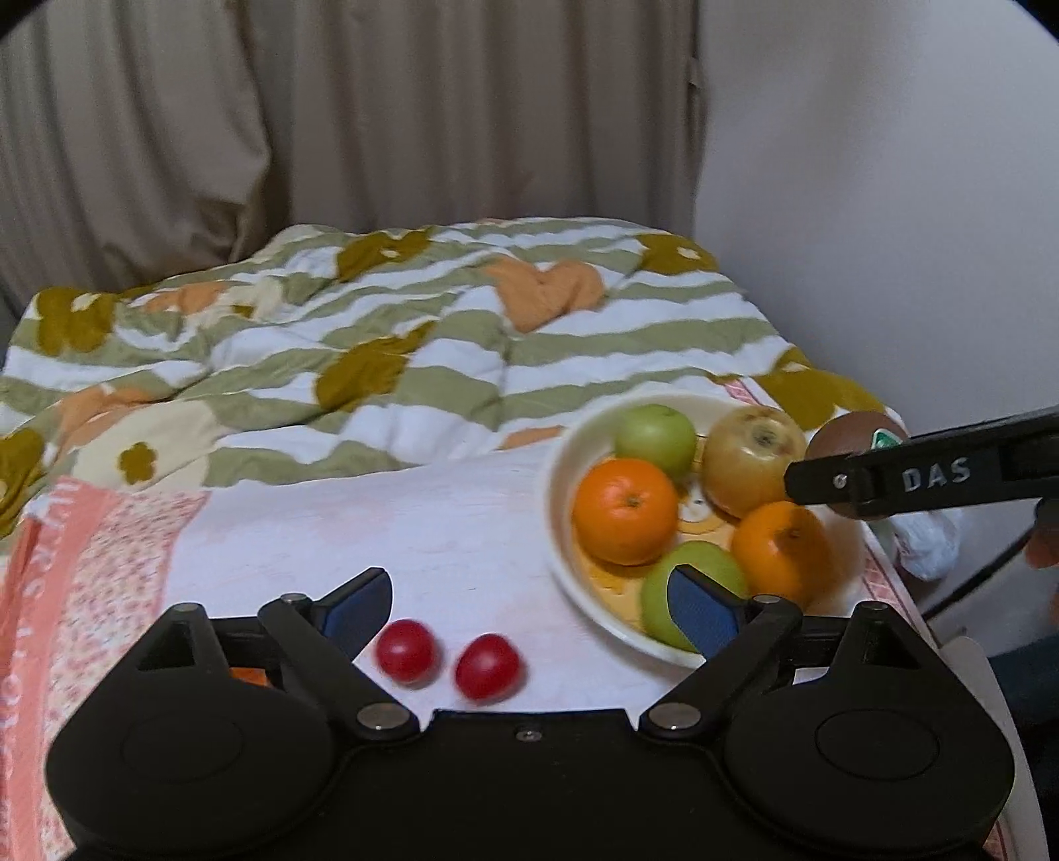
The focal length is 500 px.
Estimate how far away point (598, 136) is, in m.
1.142
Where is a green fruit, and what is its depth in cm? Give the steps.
Location: (652, 432)
Endpoints: (620, 422), (694, 452)
Apparent size = √((694 - 620)² + (452 - 422)²) = 80 px
Real size ≈ 4.8 cm
Distance = focal length · real size / apparent size = 500 · 4.8 / 80 = 30.0 cm
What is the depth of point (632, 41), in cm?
91.1
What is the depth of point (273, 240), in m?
1.040
